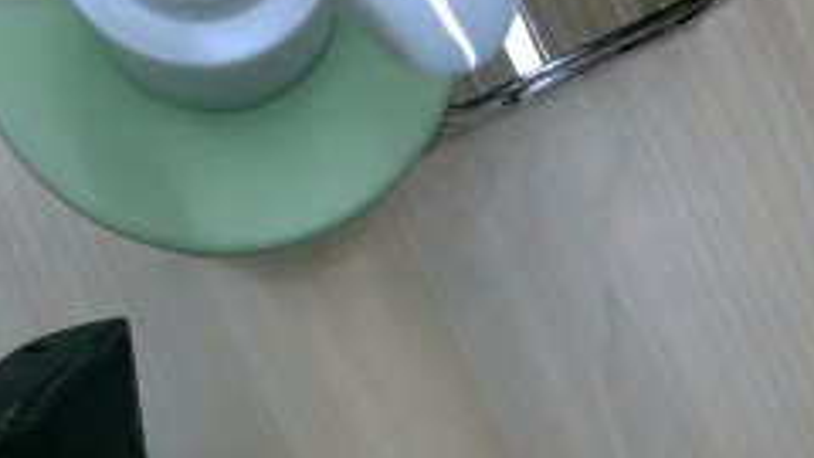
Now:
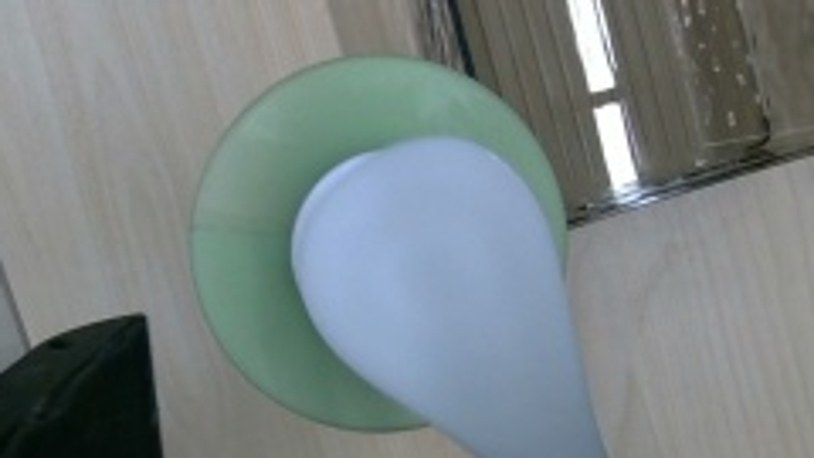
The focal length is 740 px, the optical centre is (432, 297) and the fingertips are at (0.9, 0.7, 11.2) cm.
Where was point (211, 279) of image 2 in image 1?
out of view
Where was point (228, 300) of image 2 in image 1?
[15, 90]
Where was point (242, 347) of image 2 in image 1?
[57, 161]
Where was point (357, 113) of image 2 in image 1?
out of view
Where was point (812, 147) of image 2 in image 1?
out of view
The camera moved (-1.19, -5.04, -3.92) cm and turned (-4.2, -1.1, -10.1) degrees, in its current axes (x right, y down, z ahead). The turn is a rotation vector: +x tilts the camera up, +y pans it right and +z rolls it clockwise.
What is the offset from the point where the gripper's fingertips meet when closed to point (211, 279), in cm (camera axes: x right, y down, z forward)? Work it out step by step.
Match in image 1: out of view, so can't triangulate
Depth ≈ 14.9 cm
Right of the camera = (x - centre x) · depth / focal length = (211 - 432) · 14.9 / 740 = -4.4 cm
Down from the camera = (y - centre y) · depth / focal length = (279 - 297) · 14.9 / 740 = -0.4 cm
From the fingertips = (right, down, depth) - fingertips = (-4.4, -0.4, 14.9) - (0.9, 0.7, 11.2) = (-5.3, -1.1, 3.7) cm
Would closing now pinch that exact spot? no
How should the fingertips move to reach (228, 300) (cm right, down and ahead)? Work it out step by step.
Match in image 1: (15, 90)
Lens distortion: small
Corrected for the turn = (15, 90) rotated by (4.2, 1.1, 10.1) degrees = (71, -38)
Disparity in y = -38 - 300 = -338 px
Pixels from centre = -38 - 297 = -335 px
Depth = (focal length · move down - pixels from centre · move ahead) / disparity = (740 · (-5.04) - (-335) · (-3.92)) / (-338) = (-3729.6 - 1313.2) / (-338) = -5042.8 / (-338) = 14.9 cm
Right of the camera = (x - centre x) · depth / focal length = (228 - 432) · 14.9 / 740 = -4.1 cm
Down from the camera = (y - centre y) · depth / focal length = (300 - 297) · 14.9 / 740 = 0.1 cm
From the fingertips = (right, down, depth) - fingertips = (-4.1, 0.1, 14.9) - (0.9, 0.7, 11.2) = (-5.0, -0.6, 3.7) cm
Would closing now pinch that exact spot? no
